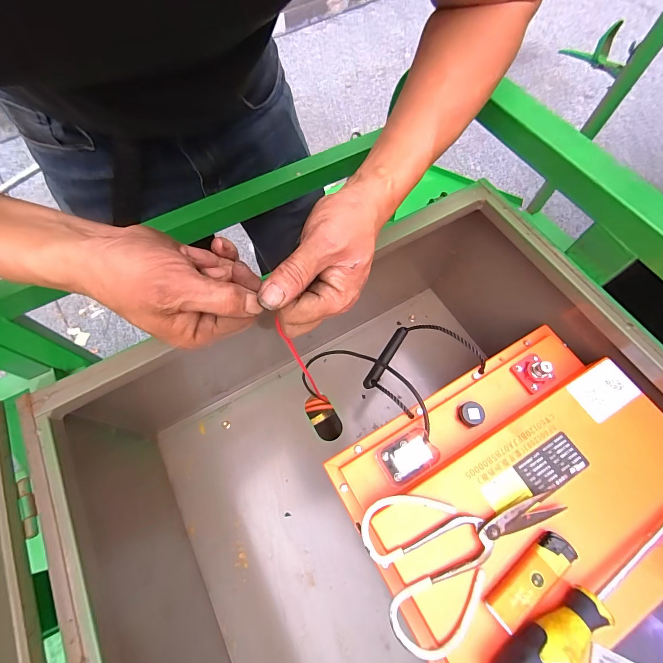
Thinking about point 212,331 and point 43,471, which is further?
point 43,471

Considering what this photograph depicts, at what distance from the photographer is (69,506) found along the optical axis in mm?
270

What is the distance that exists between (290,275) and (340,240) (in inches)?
1.58

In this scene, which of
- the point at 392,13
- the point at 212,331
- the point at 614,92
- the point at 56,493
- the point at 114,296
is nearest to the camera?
the point at 114,296

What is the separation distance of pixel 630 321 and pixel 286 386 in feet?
1.46

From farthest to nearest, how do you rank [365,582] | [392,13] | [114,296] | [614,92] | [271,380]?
[392,13] > [614,92] > [271,380] > [365,582] > [114,296]

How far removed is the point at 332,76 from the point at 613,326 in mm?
2063

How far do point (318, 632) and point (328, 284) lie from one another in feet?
1.51

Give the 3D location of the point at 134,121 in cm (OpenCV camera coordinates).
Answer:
(-21.0, -22.4, 36.0)

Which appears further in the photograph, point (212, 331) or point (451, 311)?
point (451, 311)

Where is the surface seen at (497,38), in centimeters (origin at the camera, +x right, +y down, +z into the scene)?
(13.3, -23.5, 27.0)

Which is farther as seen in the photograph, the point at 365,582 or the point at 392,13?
the point at 392,13

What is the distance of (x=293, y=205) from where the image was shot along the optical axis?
0.58 metres

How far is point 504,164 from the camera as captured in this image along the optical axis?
1513 mm

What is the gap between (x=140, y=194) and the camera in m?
0.46

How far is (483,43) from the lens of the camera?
26.7 cm

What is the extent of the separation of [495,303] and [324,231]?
0.41 m

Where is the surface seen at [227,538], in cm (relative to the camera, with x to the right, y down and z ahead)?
(-14.6, 29.1, 47.3)

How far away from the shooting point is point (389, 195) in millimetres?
259

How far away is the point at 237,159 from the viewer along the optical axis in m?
0.49

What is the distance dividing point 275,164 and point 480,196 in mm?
306

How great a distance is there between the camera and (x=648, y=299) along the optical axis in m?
0.45

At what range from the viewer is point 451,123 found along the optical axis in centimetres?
28.1
